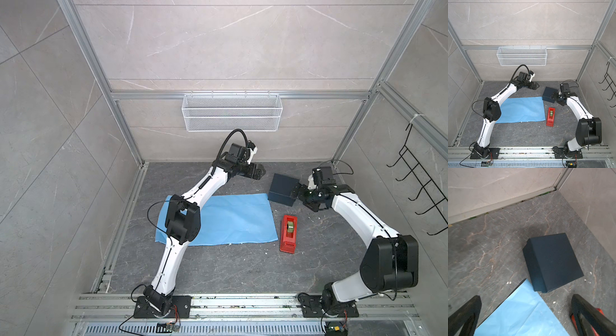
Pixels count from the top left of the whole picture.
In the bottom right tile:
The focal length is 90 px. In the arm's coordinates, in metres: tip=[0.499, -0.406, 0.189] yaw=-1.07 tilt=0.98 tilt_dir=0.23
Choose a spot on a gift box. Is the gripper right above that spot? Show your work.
Gift box: at (552, 261)
Where the gripper would land: (502, 299)
Gap right in the image ≈ 0.106 m
Gap up in the image ≈ 0.083 m
Image right, in the arm's axes = (cos(yaw), sin(yaw)) = (cos(-1.07), sin(-1.07)) = (0.480, -0.877)
Image up, in the arm's axes = (-sin(yaw), cos(yaw)) = (0.877, 0.480)
Move = gap right * image right + gap up * image up = 0.106 * (0.480, -0.877) + 0.083 * (0.877, 0.480) = (0.124, -0.053) m
Goal = tip + move = (0.499, -0.406) + (0.124, -0.053) = (0.623, -0.459) m
Distance to move = sqrt(0.124^2 + (-0.053)^2) = 0.135 m
Lined up (within 0.02 m)? 0.135 >= 0.02, so no
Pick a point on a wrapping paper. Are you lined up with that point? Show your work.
Wrapping paper: at (523, 314)
Where the gripper would land: (502, 299)
Gap right in the image ≈ 0.057 m
Gap up in the image ≈ -0.033 m
Image right, in the arm's axes = (cos(yaw), sin(yaw)) = (cos(-1.07), sin(-1.07)) = (0.480, -0.877)
Image up, in the arm's axes = (-sin(yaw), cos(yaw)) = (0.877, 0.480)
Move = gap right * image right + gap up * image up = 0.057 * (0.480, -0.877) + (-0.033) * (0.877, 0.480) = (-0.002, -0.066) m
Goal = tip + move = (0.499, -0.406) + (-0.002, -0.066) = (0.497, -0.472) m
Distance to move = sqrt((-0.002)^2 + (-0.066)^2) = 0.066 m
Lined up (within 0.02 m)? 0.066 >= 0.02, so no
